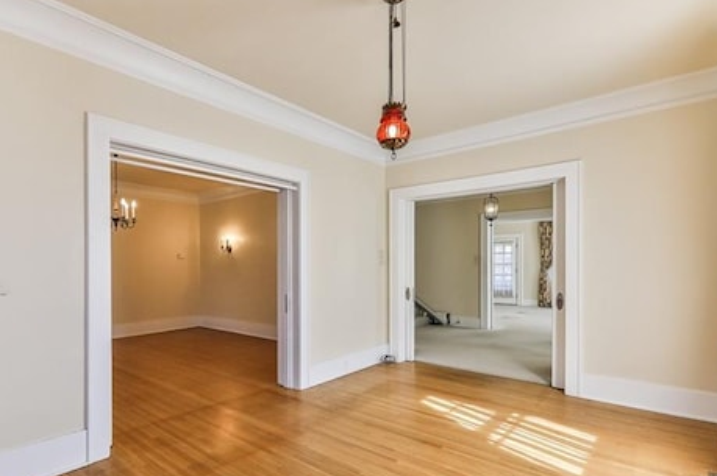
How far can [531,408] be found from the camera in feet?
11.8

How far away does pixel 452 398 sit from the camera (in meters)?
3.78

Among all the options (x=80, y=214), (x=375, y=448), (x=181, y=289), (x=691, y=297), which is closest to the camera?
(x=80, y=214)

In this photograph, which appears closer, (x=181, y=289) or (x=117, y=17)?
(x=117, y=17)

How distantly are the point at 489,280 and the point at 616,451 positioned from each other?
5.41 meters

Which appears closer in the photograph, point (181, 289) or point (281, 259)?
point (281, 259)

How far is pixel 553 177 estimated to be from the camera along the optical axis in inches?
165

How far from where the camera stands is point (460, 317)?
8.37m

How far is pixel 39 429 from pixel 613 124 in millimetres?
4995

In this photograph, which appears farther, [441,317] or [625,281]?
[441,317]

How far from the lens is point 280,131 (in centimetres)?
380

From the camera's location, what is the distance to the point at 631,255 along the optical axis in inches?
150

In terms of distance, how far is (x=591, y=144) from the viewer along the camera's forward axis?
4040 millimetres

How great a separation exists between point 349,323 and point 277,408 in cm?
143

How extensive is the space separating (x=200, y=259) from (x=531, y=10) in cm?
715

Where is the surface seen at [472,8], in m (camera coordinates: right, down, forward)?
(0.63, -1.31, 2.45)

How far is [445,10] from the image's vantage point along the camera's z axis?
2.44 m

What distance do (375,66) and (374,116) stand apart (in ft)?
3.42

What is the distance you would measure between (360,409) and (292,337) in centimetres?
99

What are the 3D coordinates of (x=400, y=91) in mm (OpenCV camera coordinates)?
(322, -1238, 3520)

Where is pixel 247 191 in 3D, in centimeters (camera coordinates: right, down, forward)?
(-208, -84, 714)

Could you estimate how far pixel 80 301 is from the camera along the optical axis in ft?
7.41

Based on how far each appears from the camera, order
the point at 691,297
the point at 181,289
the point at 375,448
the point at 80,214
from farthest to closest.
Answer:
the point at 181,289
the point at 691,297
the point at 375,448
the point at 80,214
